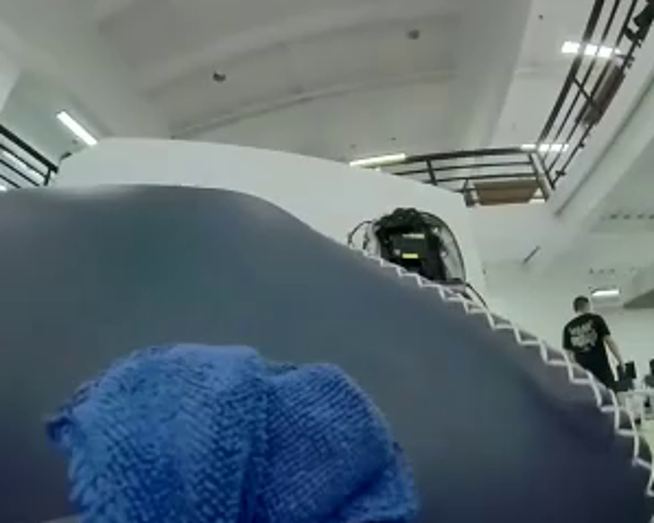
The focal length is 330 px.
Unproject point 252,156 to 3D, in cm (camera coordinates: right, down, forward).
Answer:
(-57.5, -87.4, 269.9)

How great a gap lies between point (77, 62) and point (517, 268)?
22.886 feet

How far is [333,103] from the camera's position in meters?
6.063

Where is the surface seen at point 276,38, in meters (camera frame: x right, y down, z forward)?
(-0.602, -3.499, 4.898)

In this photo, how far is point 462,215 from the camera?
231.3cm

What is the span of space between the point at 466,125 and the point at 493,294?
3.139 metres

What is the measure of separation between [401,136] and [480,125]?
160.8cm

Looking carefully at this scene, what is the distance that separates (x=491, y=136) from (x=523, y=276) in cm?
237.1

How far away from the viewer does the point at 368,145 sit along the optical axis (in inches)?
273.68

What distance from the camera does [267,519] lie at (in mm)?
59

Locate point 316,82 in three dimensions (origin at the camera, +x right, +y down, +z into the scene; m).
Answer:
(-0.080, -3.090, 5.680)

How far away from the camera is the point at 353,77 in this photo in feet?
18.578

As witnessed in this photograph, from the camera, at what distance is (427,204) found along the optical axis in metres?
2.352

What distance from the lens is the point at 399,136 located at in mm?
6773

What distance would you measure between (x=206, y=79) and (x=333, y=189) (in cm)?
435.1

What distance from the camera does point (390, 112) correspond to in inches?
247.71

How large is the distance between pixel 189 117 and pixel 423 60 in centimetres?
415.0

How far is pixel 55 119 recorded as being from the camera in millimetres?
4284
